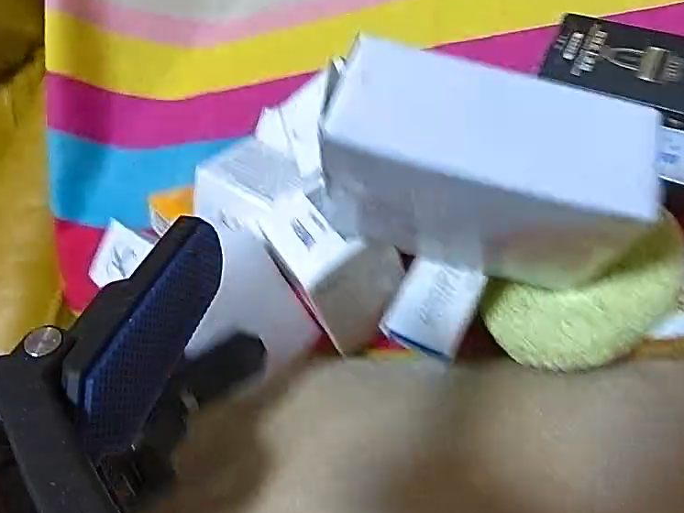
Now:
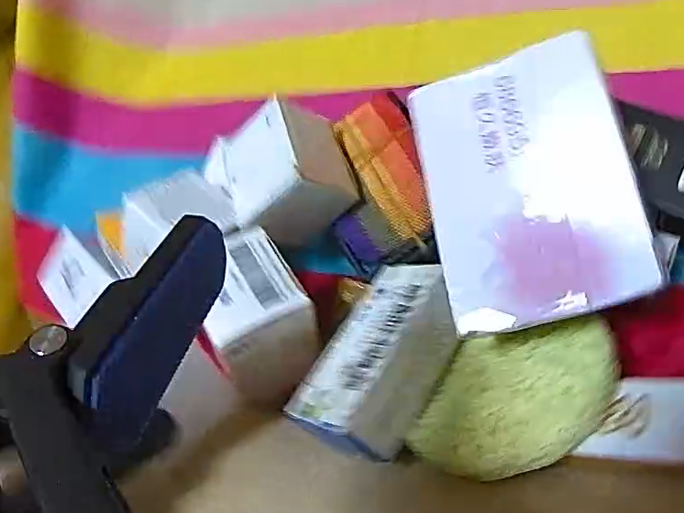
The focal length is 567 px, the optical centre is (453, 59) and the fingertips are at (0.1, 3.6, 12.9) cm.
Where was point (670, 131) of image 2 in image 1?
[683, 50]
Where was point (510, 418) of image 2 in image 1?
[573, 326]
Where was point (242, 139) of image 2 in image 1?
[293, 106]
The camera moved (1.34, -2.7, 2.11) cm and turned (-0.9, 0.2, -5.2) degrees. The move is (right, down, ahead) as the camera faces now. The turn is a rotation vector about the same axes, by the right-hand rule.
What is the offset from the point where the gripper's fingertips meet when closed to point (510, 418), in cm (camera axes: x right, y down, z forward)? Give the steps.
In image 1: (573, 326)
Lens distortion: too large to triangulate
Depth ~ 14.8 cm
Right of the camera ~ 1.7 cm
Down from the camera ~ 11.0 cm
From the fingertips = (right, down, depth) - fingertips = (1.7, 11.0, 14.8) - (0.1, 3.6, 12.9) = (1.6, 7.4, 1.9) cm
Between the fingers? no
